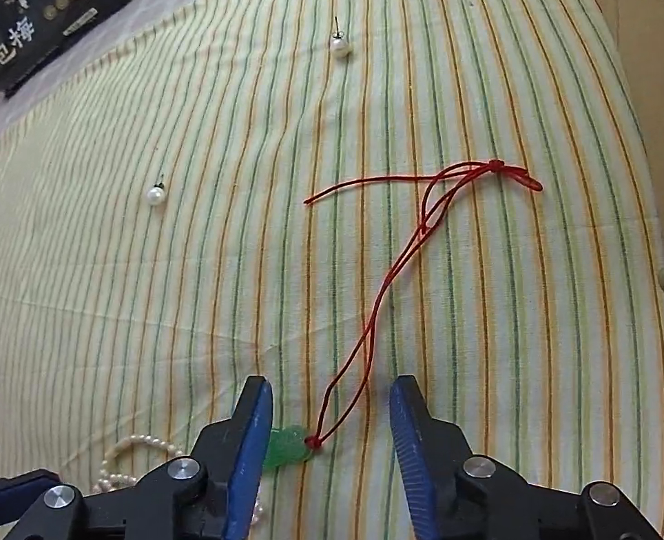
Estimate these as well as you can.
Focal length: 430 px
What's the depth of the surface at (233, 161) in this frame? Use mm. 173 millimetres
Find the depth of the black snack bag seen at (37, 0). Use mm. 290 millimetres
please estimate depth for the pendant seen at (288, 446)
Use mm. 123 millimetres
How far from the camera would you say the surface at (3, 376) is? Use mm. 196 millimetres
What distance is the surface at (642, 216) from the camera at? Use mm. 105 millimetres
